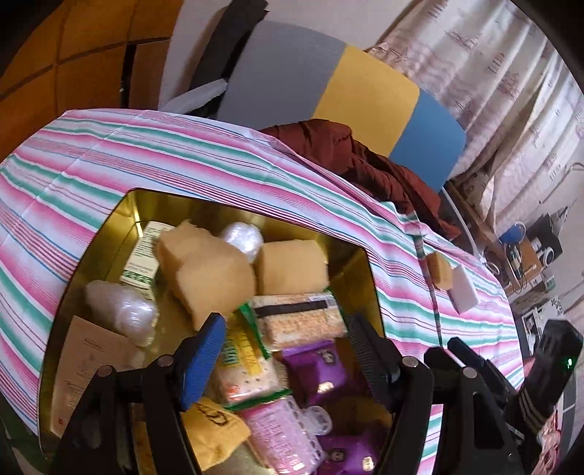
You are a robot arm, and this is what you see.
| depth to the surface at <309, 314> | 201 mm |
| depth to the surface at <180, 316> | 182 mm |
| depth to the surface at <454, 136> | 759 mm |
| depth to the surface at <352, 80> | 661 mm |
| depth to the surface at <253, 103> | 744 mm |
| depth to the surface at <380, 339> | 86 mm |
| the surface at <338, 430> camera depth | 158 mm |
